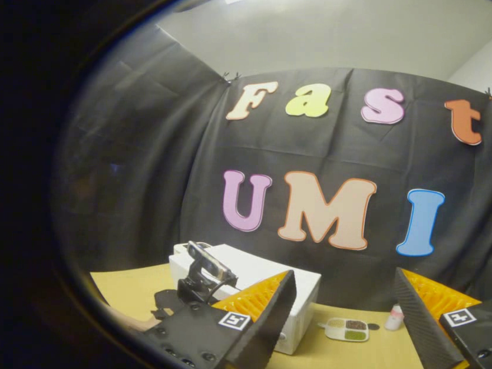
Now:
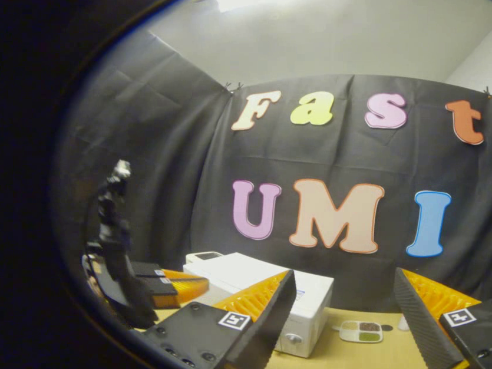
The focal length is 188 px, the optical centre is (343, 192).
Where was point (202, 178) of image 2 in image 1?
[194, 167]
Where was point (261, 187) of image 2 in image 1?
[252, 178]
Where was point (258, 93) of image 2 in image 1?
[255, 83]
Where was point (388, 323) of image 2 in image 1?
[374, 322]
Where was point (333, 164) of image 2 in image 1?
[326, 157]
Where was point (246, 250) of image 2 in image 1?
[234, 241]
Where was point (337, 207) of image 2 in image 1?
[327, 202]
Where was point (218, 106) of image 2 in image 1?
[215, 96]
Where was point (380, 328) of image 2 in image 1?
[367, 326]
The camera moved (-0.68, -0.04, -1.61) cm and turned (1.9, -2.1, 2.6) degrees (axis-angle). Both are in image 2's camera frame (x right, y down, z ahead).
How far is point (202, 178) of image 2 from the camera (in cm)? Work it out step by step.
Same point in image 1: (194, 167)
Lens distortion: too large to triangulate
Depth by eye ≈ 89.4 cm
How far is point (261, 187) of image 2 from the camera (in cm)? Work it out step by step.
Same point in image 1: (252, 178)
Lens distortion: too large to triangulate
Depth by eye ≈ 81.1 cm
